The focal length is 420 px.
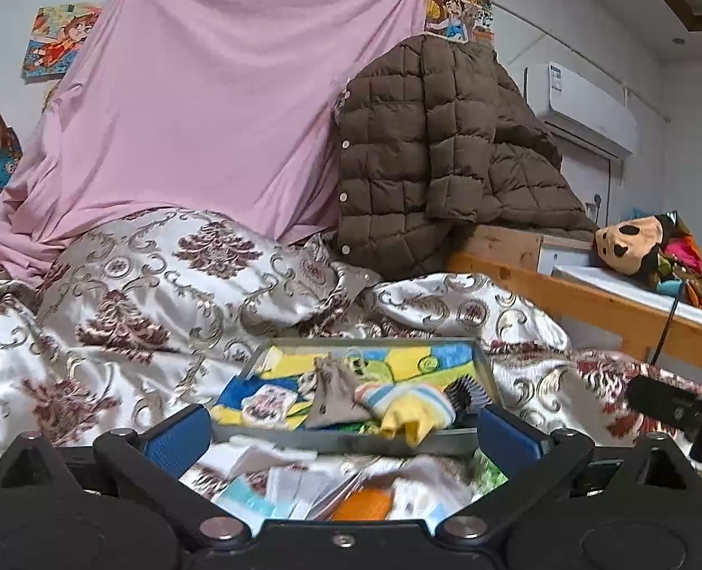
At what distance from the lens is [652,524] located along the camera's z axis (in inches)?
1.84

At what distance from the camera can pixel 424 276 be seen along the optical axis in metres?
0.90

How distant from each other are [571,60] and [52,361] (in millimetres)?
2366

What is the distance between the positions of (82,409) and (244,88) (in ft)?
3.31

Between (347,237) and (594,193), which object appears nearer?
(347,237)

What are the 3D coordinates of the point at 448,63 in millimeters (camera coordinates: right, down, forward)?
(235, -542, 886)

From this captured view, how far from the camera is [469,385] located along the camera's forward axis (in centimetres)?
49.5

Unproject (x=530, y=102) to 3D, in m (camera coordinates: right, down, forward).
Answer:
(0.777, -0.805, 1.559)

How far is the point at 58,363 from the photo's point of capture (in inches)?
19.58

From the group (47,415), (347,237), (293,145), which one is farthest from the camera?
(293,145)

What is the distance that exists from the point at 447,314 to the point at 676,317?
431 mm

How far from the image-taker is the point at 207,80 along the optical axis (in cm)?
105.7

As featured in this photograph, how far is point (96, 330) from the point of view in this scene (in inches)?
22.84

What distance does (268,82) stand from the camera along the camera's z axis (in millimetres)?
1135

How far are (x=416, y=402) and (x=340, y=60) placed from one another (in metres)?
1.16

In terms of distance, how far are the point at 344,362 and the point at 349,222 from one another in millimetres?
490

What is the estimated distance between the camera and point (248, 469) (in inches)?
15.65

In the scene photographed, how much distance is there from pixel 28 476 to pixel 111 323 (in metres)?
0.61

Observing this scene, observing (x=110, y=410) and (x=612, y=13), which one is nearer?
(x=110, y=410)

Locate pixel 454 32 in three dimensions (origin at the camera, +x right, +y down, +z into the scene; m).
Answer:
(0.398, -0.989, 1.365)

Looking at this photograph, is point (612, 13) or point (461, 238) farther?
point (612, 13)

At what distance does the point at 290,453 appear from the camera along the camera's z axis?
0.43 m

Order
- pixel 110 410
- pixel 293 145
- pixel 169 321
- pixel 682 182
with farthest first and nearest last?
1. pixel 682 182
2. pixel 293 145
3. pixel 169 321
4. pixel 110 410
